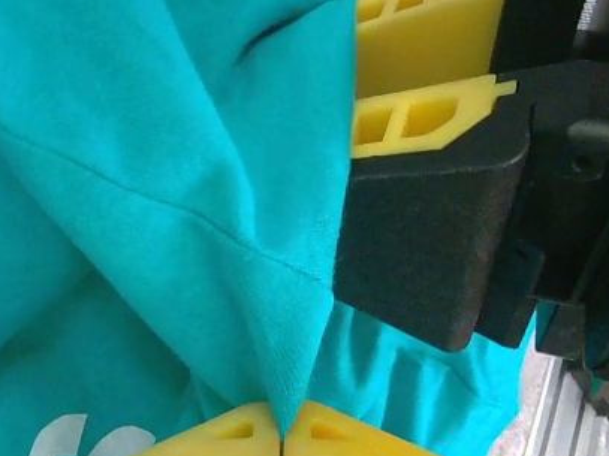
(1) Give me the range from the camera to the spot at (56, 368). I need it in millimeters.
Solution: 133 millimeters, roughly.
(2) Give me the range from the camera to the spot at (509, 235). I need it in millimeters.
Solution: 109 millimeters, roughly.
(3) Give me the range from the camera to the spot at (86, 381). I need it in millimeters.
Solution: 135 millimeters, roughly.
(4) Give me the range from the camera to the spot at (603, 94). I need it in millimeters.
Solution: 94 millimeters, roughly.
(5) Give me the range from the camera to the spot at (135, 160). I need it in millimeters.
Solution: 101 millimeters, roughly.
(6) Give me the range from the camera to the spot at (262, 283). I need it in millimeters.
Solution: 89 millimeters, roughly.
